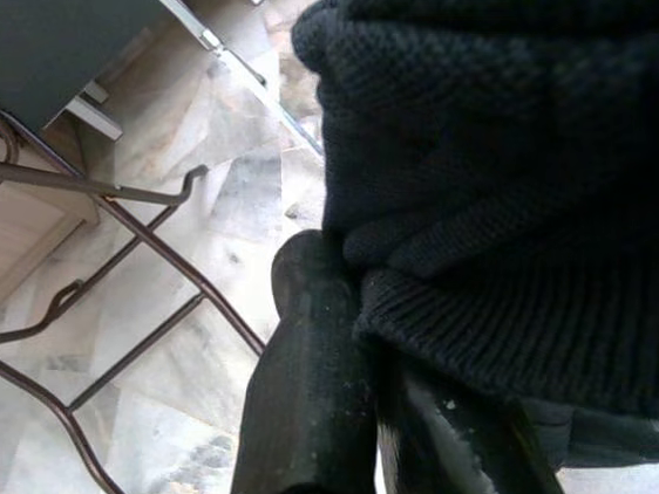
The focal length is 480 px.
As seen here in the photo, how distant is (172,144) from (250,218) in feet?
1.352

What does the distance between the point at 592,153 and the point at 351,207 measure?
3.6 cm

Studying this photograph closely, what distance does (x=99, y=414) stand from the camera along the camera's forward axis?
1032 millimetres

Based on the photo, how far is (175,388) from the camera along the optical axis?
962 mm

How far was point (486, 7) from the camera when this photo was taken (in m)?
0.061

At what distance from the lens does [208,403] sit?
35.95 inches

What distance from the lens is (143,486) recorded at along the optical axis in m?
0.910

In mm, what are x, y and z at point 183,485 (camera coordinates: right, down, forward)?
(-268, 437, 871)

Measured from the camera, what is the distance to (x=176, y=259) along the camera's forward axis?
799 millimetres

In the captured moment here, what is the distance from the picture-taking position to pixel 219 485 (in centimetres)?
84.0

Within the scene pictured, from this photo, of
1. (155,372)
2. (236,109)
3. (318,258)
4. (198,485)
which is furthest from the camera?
(236,109)

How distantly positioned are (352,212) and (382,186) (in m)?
0.013

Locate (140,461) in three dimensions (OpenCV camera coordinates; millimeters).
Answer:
(-373, 424, 934)

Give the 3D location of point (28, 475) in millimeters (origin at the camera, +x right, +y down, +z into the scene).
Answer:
(-672, 512, 1058)

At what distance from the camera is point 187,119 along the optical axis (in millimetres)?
1292

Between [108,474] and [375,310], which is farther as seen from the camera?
[108,474]

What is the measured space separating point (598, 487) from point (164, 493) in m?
0.719

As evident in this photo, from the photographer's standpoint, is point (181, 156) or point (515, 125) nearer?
point (515, 125)

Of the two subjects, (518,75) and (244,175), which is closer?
(518,75)

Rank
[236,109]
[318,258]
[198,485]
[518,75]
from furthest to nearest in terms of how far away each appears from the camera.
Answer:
[236,109] > [198,485] > [318,258] > [518,75]

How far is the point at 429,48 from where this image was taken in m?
0.064

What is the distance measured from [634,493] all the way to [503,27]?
2.349 ft
